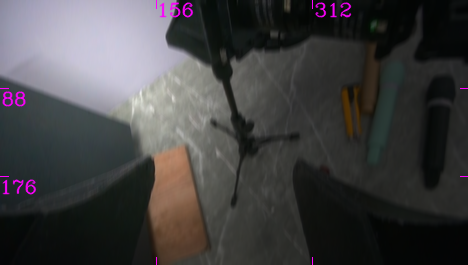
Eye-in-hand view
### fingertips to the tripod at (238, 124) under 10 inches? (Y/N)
Y

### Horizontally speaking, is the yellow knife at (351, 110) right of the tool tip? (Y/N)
Y

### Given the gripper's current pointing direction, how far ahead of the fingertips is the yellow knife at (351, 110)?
about 10.8 inches

